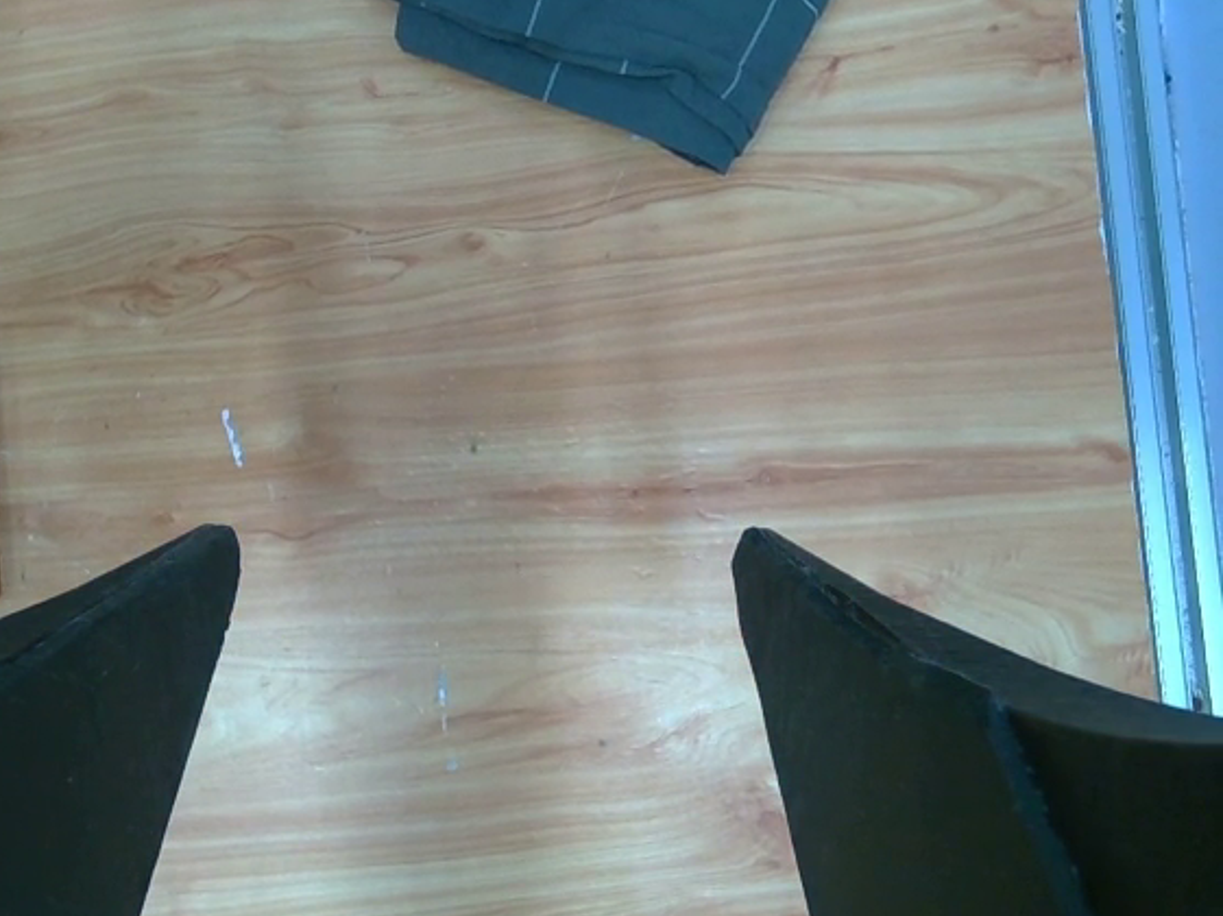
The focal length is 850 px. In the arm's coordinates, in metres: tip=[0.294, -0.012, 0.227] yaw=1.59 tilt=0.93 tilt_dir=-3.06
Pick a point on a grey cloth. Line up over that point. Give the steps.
Grey cloth: pixel (663, 31)
Going straight down, the gripper lands at: (545, 520)
Error right in the image ≈ 0.049 m
Error up in the image ≈ 0.193 m
Image right, in the arm's axes = (cos(yaw), sin(yaw)) = (cos(1.59), sin(1.59)) = (-0.019, 1.000)
Image up, in the arm's axes = (-sin(yaw), cos(yaw)) = (-1.000, -0.019)
Move = error right × image right + error up × image up = 0.049 × (-0.019, 1.000) + 0.193 × (-1.000, -0.019) = (-0.194, 0.045) m
Goal = tip + move = (0.294, -0.012) + (-0.194, 0.045) = (0.100, 0.033) m
Length of the move = √((-0.194)² + 0.045²) = 0.199 m
Lined up before the move (within 0.02 m)? 0.199 ≥ 0.02, so no
